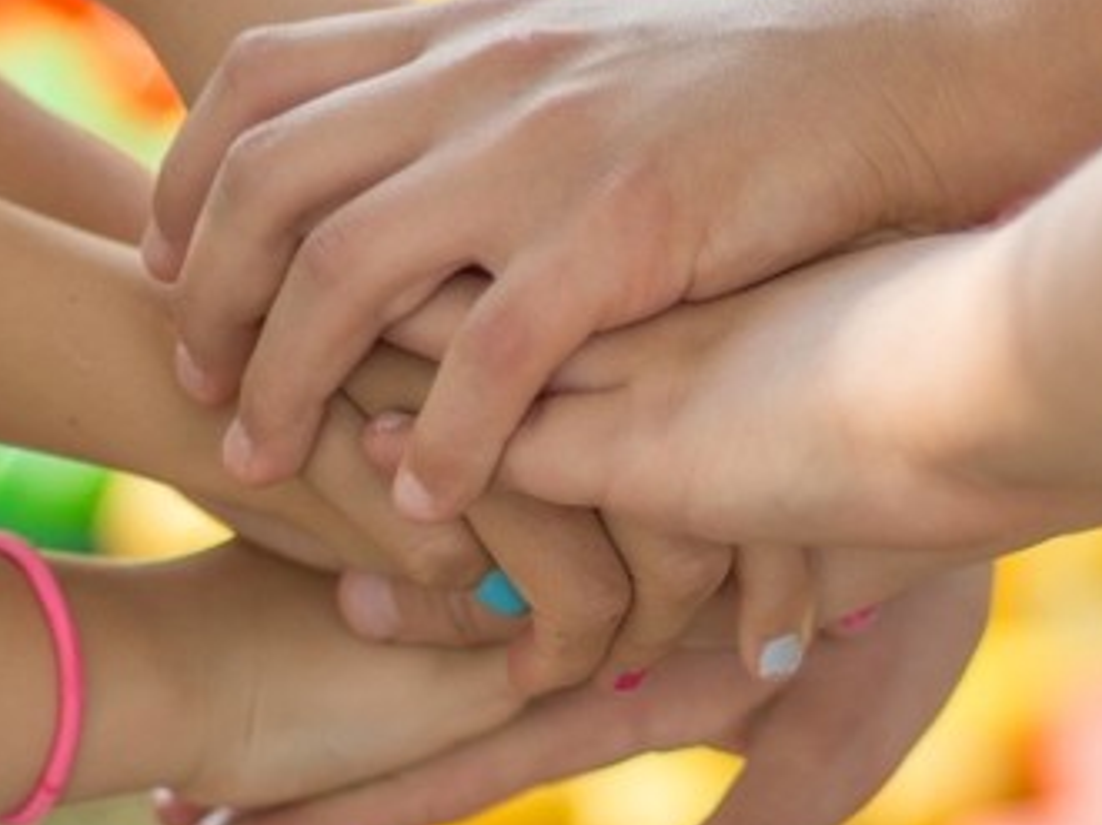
lens-to-pink rubber bracelet distance: 99.2 centimeters
